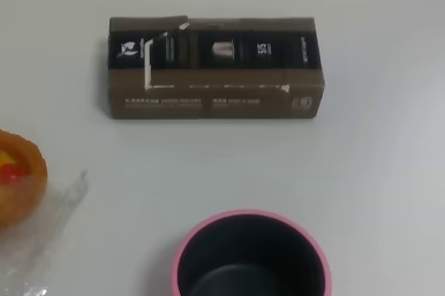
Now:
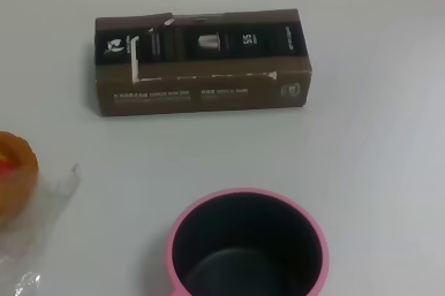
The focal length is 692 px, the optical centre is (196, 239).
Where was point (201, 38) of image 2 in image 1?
[215, 45]
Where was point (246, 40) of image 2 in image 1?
[260, 50]
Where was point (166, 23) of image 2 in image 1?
[181, 27]
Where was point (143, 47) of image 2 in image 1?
[157, 52]
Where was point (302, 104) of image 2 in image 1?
[313, 116]
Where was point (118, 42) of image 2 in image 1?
[132, 45]
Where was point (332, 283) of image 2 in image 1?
out of view
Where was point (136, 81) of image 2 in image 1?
[149, 87]
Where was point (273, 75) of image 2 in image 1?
[286, 88]
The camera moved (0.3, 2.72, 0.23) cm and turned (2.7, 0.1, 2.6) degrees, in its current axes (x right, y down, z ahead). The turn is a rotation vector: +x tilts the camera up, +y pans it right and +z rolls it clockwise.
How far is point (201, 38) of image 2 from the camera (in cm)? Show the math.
In image 1: (215, 45)
Lens distortion: small
Without the rotation = (215, 45) rotated by (-2.7, -0.1, -2.6) degrees = (206, 79)
Shift in y = 79 - 38 = 41 px
Pixels from centre = 79 - 239 = -160 px
Depth = (focal length × move down - pixels from centre × move ahead) / shift = (692 × 2.72 - (-160) × 0.23) / 41 = (1882.24 - (-36.8)) / 41 = 1919.04 / 41 = 46.8 cm
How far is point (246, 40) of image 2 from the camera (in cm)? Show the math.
In image 1: (260, 50)
Lens distortion: small
Without the rotation = (260, 50) rotated by (-2.7, -0.1, -2.6) degrees = (250, 82)
Shift in y = 82 - 40 = 42 px
Pixels from centre = 82 - 239 = -157 px
Depth = (focal length × move down - pixels from centre × move ahead) / shift = (692 × 2.72 - (-157) × 0.23) / 42 = (1882.24 - (-36.11)) / 42 = 1918.35 / 42 = 45.7 cm
